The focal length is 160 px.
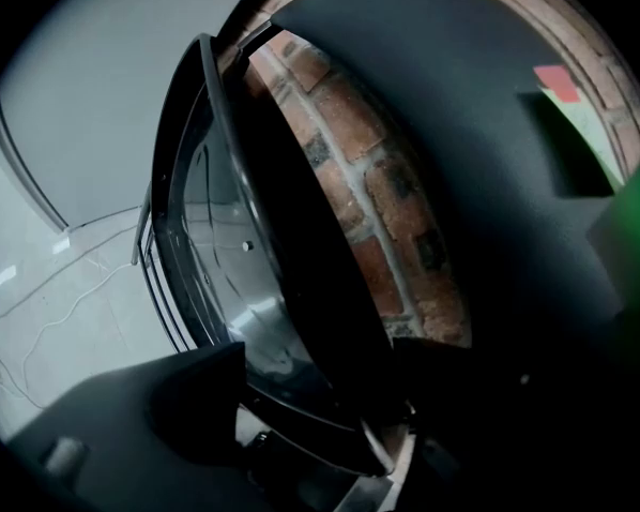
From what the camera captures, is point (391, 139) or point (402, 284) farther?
point (402, 284)

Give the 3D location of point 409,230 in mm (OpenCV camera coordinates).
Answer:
(89, -26, 148)

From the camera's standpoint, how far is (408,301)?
0.168 m

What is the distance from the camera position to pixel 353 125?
0.145 m

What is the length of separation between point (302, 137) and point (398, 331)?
0.278 m

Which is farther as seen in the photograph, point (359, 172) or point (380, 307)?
point (380, 307)

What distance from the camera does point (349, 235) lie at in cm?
18.8

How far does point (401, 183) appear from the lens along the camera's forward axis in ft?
0.457

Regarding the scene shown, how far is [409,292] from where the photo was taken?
0.541 feet

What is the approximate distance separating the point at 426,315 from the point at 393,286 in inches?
2.05

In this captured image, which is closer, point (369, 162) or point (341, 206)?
point (369, 162)

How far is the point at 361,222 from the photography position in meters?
0.178

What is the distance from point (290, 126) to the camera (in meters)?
0.189

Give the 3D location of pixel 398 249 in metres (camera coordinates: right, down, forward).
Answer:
(0.083, -0.008, 0.160)

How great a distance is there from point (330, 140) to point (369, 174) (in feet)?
0.212

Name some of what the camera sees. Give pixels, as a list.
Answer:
- seat (295, 236)

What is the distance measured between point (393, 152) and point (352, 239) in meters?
0.102

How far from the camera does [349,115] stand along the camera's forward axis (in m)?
0.143
